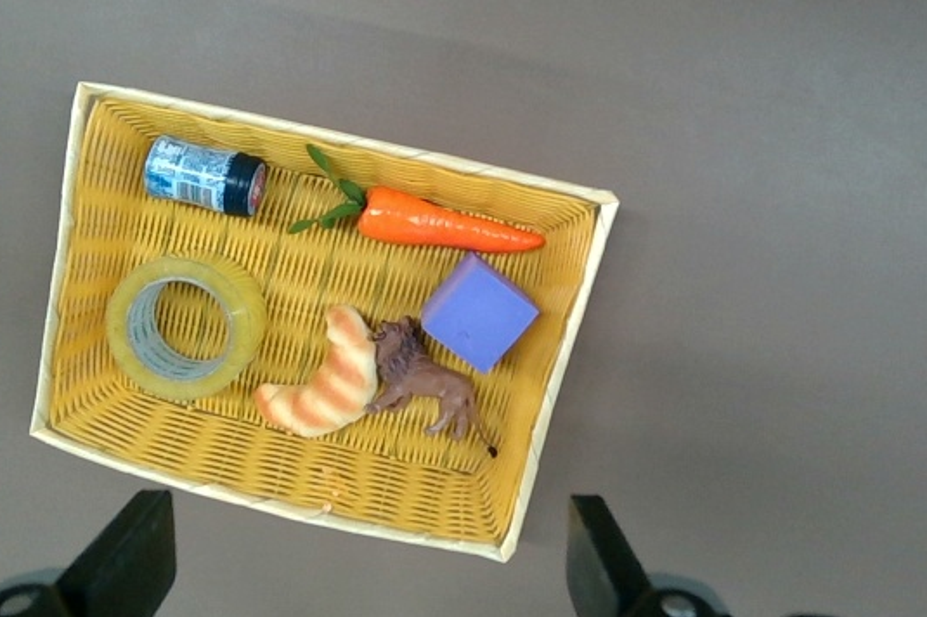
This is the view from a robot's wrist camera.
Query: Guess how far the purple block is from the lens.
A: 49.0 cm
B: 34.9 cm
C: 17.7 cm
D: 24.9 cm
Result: A
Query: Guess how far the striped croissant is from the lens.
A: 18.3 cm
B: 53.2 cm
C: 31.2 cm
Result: B
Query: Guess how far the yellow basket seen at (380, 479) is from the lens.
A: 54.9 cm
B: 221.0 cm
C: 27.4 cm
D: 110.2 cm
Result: A
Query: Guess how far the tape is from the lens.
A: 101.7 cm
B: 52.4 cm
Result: B
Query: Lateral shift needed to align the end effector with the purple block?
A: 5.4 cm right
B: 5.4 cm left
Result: A
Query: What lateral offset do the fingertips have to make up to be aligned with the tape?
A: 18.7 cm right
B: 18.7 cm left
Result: B
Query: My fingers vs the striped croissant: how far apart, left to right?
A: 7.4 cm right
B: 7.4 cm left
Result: B
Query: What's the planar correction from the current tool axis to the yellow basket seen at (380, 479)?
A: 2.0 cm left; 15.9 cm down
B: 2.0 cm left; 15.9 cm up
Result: A
